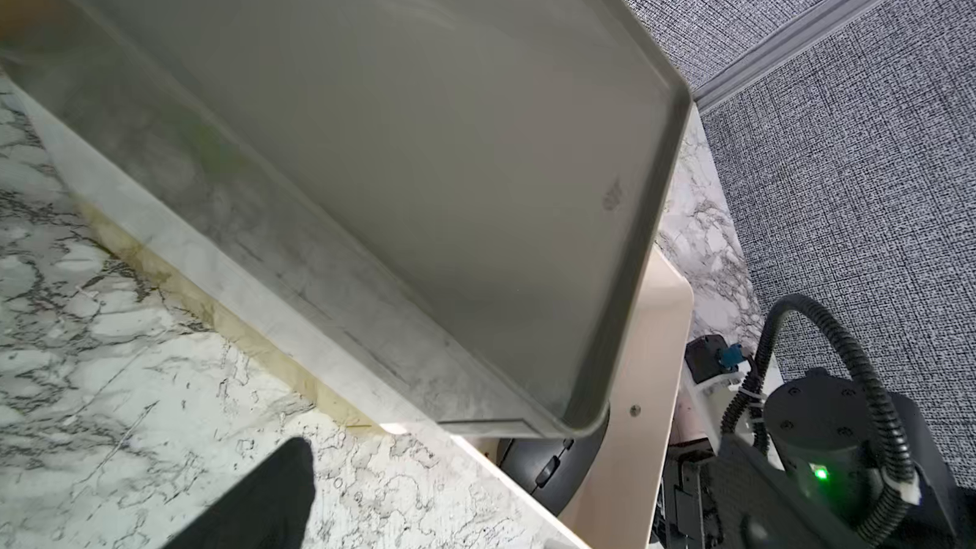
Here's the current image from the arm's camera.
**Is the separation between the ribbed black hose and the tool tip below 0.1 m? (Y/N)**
N

